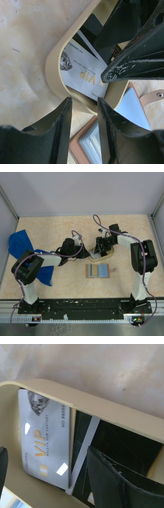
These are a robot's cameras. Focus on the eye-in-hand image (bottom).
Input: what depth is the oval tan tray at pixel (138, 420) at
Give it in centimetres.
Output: 10.9 cm
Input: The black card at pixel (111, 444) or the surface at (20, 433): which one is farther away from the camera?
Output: The surface at (20, 433)
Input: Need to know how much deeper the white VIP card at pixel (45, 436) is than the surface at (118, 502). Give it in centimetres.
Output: 7.5 cm
